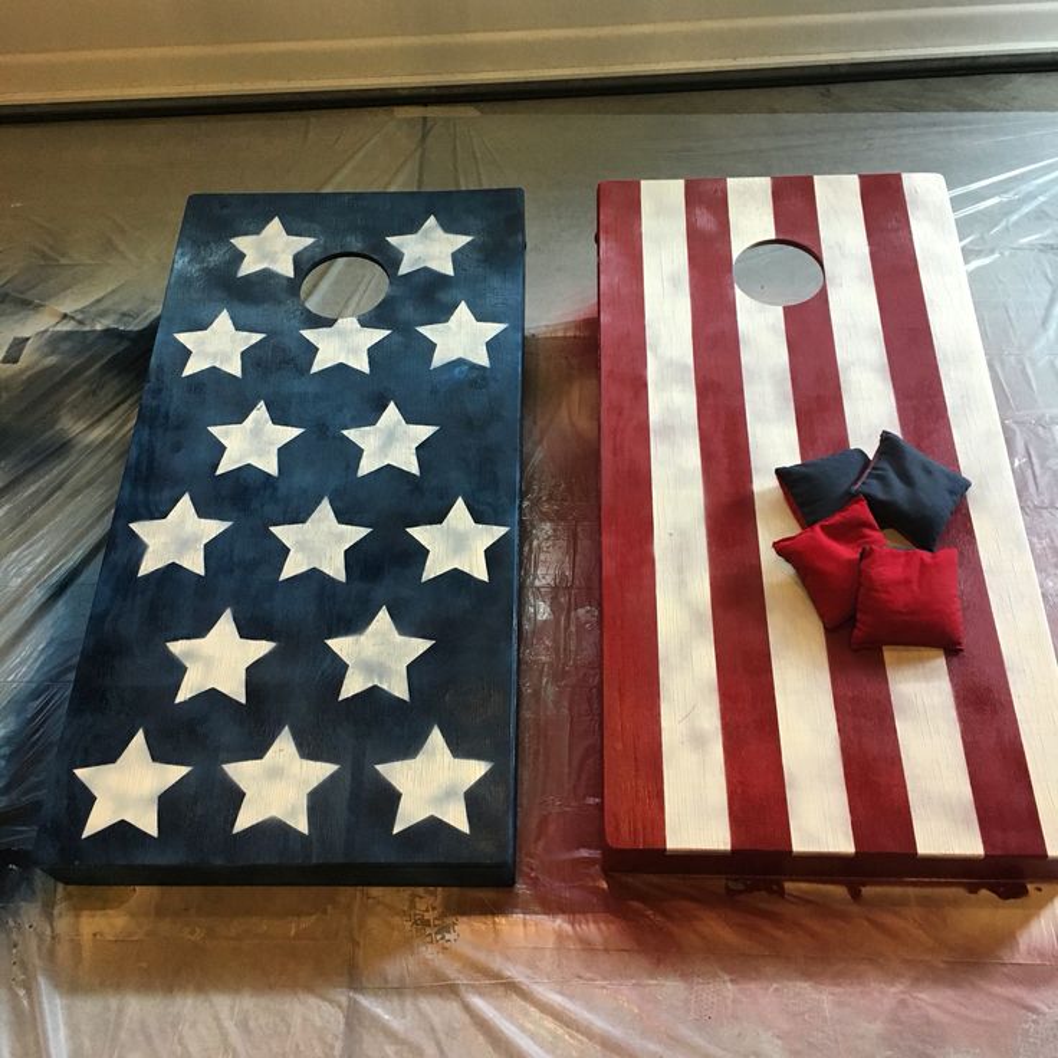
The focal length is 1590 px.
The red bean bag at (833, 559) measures 0.16m across.
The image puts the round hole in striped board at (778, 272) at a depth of 2.61m.
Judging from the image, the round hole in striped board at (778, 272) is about 0.15m long.
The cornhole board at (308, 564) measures 0.55m across.
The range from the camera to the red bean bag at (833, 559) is 2.07m.
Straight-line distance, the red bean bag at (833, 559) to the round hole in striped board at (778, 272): 0.71m.
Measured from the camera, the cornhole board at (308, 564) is 2.19m away.
